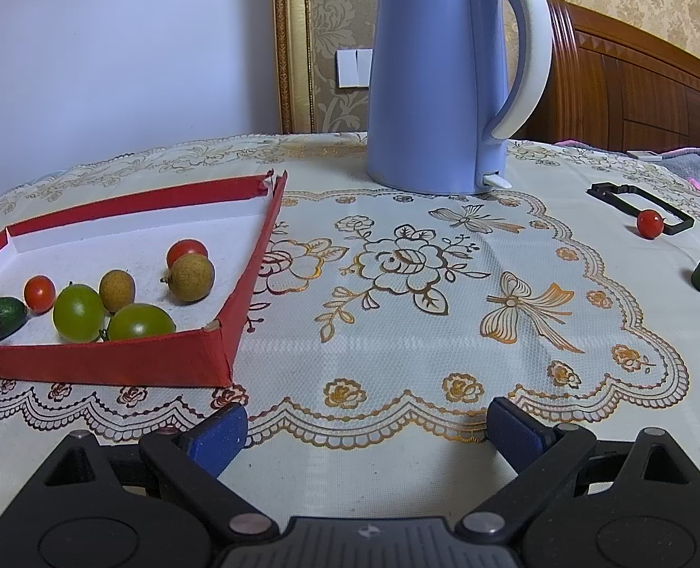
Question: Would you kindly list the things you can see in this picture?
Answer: I can see a jug with a handle, a shallow box holding small round fruits, a black frame-like object, a patterned tablecloth, a wall switch, a wooden panel and gripper jaws.

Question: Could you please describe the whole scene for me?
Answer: A robot gripper reaches over a table covered with a pale cloth that has a gold floral pattern. A shallow box with small fruits sits on the left, and a kettle-like jug with a pale handle stands towards the back. Behind the table are a plain wall, patterned wallpaper and a carved wooden panel.

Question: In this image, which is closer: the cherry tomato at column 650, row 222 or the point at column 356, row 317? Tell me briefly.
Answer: Looks like the point at column 356, row 317.

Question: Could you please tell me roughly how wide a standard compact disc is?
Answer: A standard compact disc is about 12 centimetres across.

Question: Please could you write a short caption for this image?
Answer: A gripper faces a table set with a box of small fruits and a tall jug on a floral cloth.

